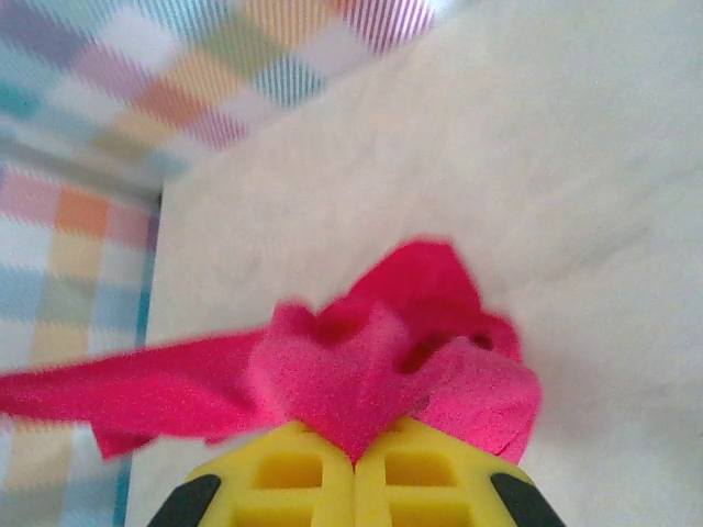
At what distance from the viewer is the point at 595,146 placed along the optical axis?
37.5cm

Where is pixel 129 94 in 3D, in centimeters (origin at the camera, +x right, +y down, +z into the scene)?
(-32.5, -25.4, 64.0)

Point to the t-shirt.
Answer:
[363,374]

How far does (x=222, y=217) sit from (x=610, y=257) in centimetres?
57.2

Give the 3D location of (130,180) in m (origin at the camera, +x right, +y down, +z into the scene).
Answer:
(-0.445, -0.174, 0.882)

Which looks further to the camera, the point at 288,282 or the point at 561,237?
the point at 288,282

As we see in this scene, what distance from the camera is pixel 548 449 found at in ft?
1.136

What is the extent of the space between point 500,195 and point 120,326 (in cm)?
75.4

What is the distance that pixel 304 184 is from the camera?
610 mm

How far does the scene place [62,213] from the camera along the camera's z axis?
80.3cm

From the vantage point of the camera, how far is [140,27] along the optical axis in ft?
1.724

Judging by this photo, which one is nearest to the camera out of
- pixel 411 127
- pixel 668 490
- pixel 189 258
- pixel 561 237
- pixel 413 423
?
pixel 413 423

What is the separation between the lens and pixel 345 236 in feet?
1.768

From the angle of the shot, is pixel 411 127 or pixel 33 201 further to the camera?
pixel 33 201

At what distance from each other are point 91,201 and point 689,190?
933 millimetres

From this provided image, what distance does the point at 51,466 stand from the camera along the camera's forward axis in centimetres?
70.9

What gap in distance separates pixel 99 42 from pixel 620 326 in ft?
2.162

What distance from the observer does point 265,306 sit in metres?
0.607
